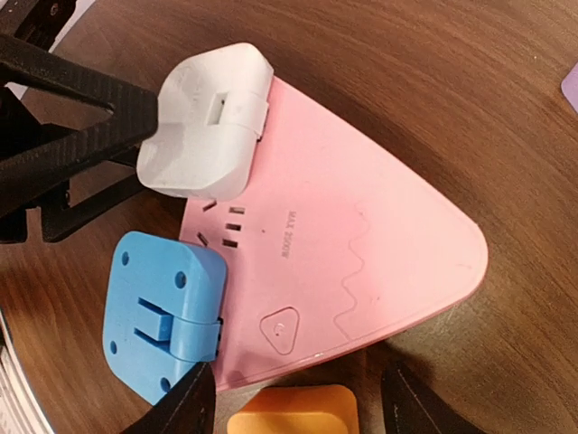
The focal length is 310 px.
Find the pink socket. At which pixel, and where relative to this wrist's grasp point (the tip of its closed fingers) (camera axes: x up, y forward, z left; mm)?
[361, 262], offset (41, -4, -18)

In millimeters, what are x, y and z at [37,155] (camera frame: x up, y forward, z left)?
(17, 65, 73)

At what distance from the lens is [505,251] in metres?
0.115

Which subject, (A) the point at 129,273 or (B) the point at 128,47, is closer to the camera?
(A) the point at 129,273

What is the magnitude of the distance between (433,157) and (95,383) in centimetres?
24.6

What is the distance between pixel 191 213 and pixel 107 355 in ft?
0.242

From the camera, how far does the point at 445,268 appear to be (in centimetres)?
7.7

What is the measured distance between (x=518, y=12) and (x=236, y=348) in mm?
250

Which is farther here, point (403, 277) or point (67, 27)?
point (67, 27)

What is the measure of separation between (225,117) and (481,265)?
0.317 ft

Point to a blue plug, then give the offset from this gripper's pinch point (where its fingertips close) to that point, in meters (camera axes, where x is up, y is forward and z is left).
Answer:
(163,316), offset (0.019, 0.004, 0.047)

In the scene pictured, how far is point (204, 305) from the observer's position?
0.095 m

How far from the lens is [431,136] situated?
134 mm

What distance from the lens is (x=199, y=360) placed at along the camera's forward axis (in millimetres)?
94

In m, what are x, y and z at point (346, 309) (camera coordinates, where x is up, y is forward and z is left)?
(-0.028, 0.087, -0.016)

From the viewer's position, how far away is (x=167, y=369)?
91mm

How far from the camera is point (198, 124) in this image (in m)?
0.110

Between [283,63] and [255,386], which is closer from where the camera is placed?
[255,386]

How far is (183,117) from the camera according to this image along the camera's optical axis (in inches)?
4.52
